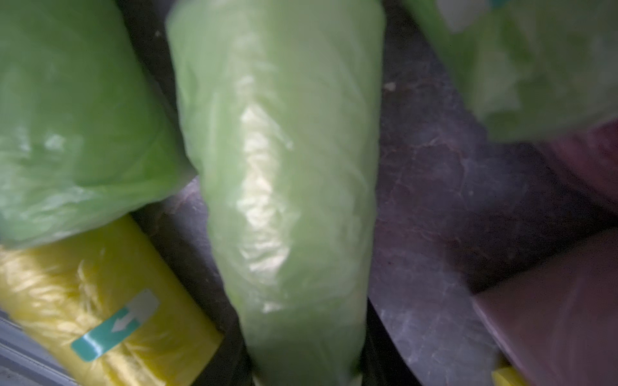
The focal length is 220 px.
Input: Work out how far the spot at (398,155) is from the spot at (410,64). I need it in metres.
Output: about 0.032 metres
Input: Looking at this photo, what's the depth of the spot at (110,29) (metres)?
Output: about 0.065 metres
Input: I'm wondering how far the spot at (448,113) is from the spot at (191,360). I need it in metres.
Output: about 0.147 metres
